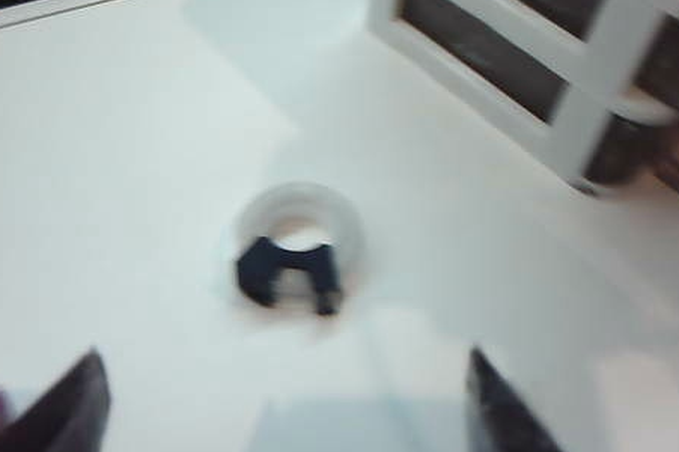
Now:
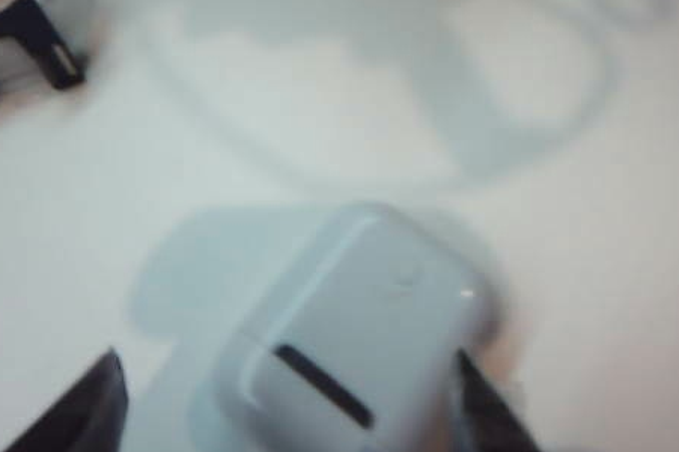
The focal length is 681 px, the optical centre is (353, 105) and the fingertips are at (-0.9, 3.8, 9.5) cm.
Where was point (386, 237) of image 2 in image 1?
out of view
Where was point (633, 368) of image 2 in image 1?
out of view
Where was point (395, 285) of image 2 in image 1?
out of view
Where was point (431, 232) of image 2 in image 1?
out of view
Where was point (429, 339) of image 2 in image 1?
out of view
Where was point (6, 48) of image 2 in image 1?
[300, 277]
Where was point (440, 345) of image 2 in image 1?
out of view
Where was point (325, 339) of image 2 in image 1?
out of view
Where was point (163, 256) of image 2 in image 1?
out of view
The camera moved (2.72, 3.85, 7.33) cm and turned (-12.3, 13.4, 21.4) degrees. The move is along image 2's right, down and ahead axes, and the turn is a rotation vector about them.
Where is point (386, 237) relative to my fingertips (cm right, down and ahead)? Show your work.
Same point in image 1: out of view, so can't triangulate
Estimated depth ≈ 14.5 cm
Right of the camera = (x - centre x) × depth / focal length = (386 - 353) × 14.5 / 681 = 0.7 cm
Down from the camera = (y - centre y) × depth / focal length = (237 - 105) × 14.5 / 681 = 2.8 cm
From the fingertips = (right, down, depth) - fingertips = (0.7, 2.8, 14.5) - (-0.9, 3.8, 9.5) = (1.6, -1.0, 5.0) cm
Would closing now pinch that exact spot? no
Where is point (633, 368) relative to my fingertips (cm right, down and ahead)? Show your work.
Same point in image 1: out of view, so can't triangulate
Estimated depth ≈ 15.1 cm
Right of the camera = (x - centre x) × depth / focal length = (633 - 353) × 15.1 / 681 = 6.2 cm
Down from the camera = (y - centre y) × depth / focal length = (368 - 105) × 15.1 / 681 = 5.8 cm
From the fingertips = (right, down, depth) - fingertips = (6.2, 5.8, 15.1) - (-0.9, 3.8, 9.5) = (7.1, 2.0, 5.6) cm
Would closing now pinch that exact spot? no
